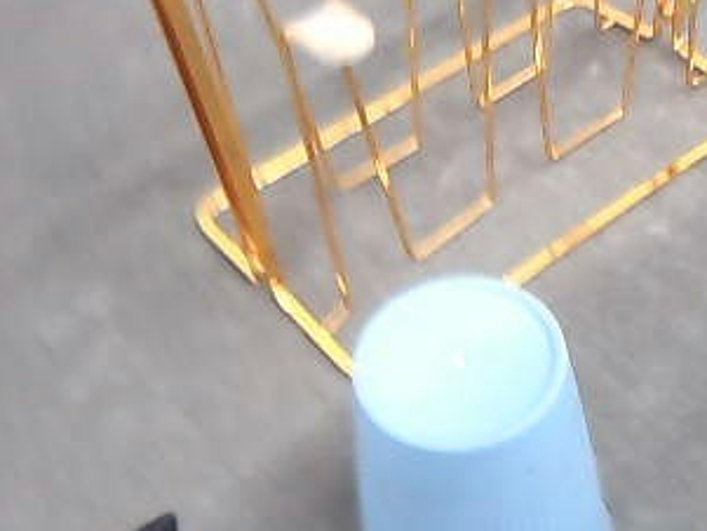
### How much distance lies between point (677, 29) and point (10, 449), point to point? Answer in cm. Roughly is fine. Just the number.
35

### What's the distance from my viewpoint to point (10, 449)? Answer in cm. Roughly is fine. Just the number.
42

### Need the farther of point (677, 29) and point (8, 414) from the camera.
point (677, 29)

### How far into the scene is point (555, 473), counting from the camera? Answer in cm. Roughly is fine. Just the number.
28

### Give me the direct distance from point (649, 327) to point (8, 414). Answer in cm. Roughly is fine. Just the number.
25

